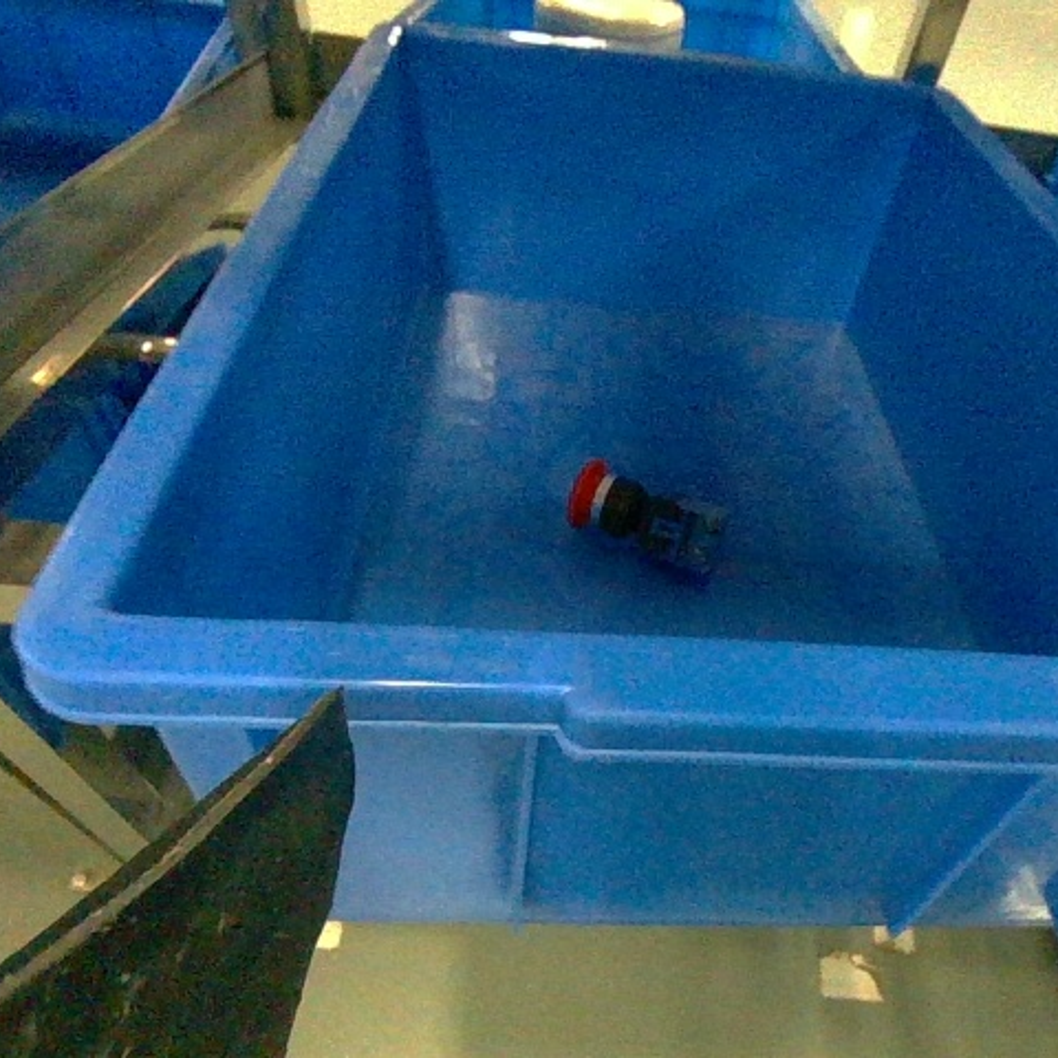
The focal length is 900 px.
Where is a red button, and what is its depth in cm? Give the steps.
Pixel: (646, 519)
Edges: (571, 489), (718, 550)
Apparent size = √((718 - 571)² + (550 - 489)²) = 159 px
Physical size ≈ 7.9 cm
Distance = focal length × physical size / apparent size = 900 × 7.9 / 159 = 44.7 cm
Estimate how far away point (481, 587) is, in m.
0.44
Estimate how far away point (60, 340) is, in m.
0.58
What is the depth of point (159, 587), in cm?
21.9
